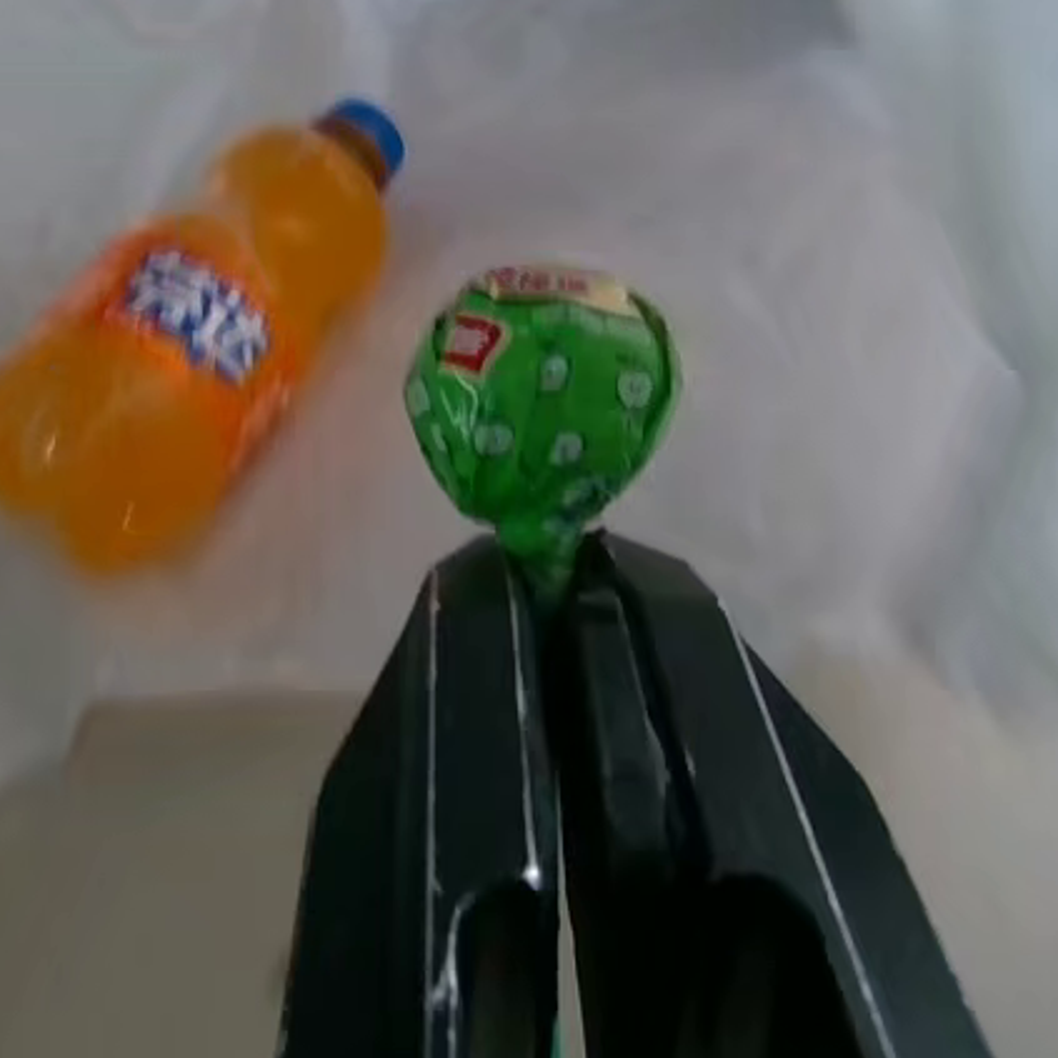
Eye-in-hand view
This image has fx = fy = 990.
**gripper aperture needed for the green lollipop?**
Best guess: 0.9 inches.

